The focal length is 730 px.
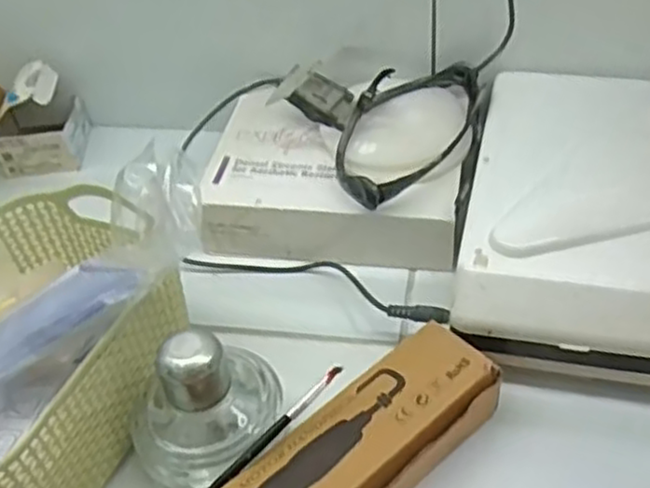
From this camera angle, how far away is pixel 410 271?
462 millimetres

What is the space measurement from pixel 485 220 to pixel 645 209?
8.7cm

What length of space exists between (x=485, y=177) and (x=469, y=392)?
0.132 m

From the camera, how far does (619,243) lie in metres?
0.371

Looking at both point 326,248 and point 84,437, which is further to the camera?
point 326,248

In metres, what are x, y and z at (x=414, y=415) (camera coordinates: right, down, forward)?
(0.043, 0.082, 0.344)

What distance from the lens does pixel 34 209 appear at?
430 millimetres

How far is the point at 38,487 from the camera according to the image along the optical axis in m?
0.324

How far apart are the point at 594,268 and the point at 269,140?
238mm

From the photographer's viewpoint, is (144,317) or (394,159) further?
(394,159)

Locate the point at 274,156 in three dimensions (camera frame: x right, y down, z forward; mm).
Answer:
(-33, -58, 487)

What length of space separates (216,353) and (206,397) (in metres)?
0.023

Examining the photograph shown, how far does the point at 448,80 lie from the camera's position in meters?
0.506

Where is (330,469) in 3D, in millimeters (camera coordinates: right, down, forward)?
(3, 103, 330)

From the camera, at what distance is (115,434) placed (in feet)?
1.203

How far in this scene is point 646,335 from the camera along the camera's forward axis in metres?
0.344

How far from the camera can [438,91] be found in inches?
19.87

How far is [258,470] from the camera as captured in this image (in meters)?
0.336

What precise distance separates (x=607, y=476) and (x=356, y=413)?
0.442ft

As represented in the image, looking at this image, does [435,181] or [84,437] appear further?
[435,181]

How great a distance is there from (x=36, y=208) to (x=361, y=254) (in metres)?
0.194
